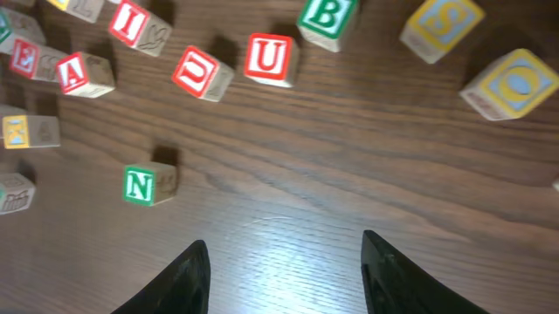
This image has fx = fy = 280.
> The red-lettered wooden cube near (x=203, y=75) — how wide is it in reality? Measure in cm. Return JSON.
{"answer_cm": 4.0}
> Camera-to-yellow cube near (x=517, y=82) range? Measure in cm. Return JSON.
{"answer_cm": 15.9}
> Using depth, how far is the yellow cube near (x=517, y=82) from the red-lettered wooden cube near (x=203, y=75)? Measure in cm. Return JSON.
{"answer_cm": 19.8}
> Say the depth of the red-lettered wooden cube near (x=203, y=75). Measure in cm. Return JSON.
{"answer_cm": 20.9}
